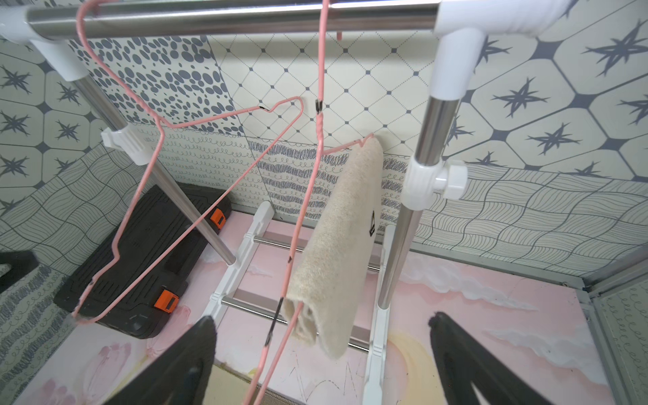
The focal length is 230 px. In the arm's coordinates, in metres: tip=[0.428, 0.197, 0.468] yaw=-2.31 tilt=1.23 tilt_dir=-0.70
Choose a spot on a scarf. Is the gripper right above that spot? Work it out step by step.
Scarf: pixel (340, 245)
Spot straight below the gripper: below the image
Error right in the image ≈ 0.008 m
Error up in the image ≈ 0.121 m
Image right, in the arm's axes = (cos(yaw), sin(yaw)) = (cos(-2.31), sin(-2.31)) = (-0.674, -0.739)
Image up, in the arm's axes = (-sin(yaw), cos(yaw)) = (0.739, -0.674)
Move = error right · image right + error up · image up = 0.008 · (-0.674, -0.739) + 0.121 · (0.739, -0.674) = (0.084, -0.087) m
Goal = tip + move = (0.428, 0.197) + (0.084, -0.087) = (0.512, 0.110) m
Length of the move = √(0.084² + (-0.087)²) = 0.121 m
Lined up (within 0.02 m)? 0.121 ≥ 0.02, so no
